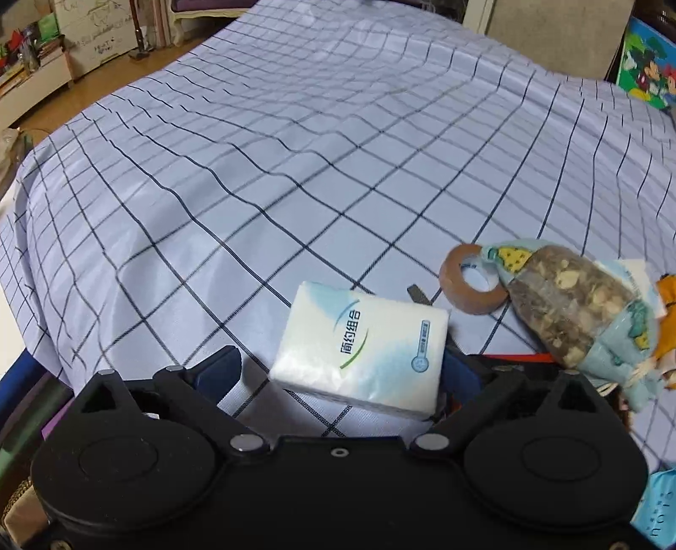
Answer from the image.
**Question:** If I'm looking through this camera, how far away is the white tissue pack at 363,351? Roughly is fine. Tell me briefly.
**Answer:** The camera sees the white tissue pack at 363,351 at a depth of 13 centimeters.

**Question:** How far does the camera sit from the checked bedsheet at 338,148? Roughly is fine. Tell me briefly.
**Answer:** The checked bedsheet at 338,148 is at a depth of 25 centimeters.

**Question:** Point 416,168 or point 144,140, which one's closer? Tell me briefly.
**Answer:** Between point 416,168 and point 144,140, the nearer to the camera turns out to be point 416,168.

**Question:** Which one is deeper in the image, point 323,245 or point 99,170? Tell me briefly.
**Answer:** Seen from the camera, of point 99,170 and point 323,245 the further one is point 99,170.

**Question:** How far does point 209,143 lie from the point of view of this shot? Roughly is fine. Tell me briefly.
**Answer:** Point 209,143 is at a depth of 26 centimeters.

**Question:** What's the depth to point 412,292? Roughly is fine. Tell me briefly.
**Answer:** Seen from the camera, point 412,292 lies at a depth of 17 centimeters.

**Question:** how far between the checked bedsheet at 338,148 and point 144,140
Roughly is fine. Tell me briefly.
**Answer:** The vector from the checked bedsheet at 338,148 to point 144,140 has a length of 22 centimeters.

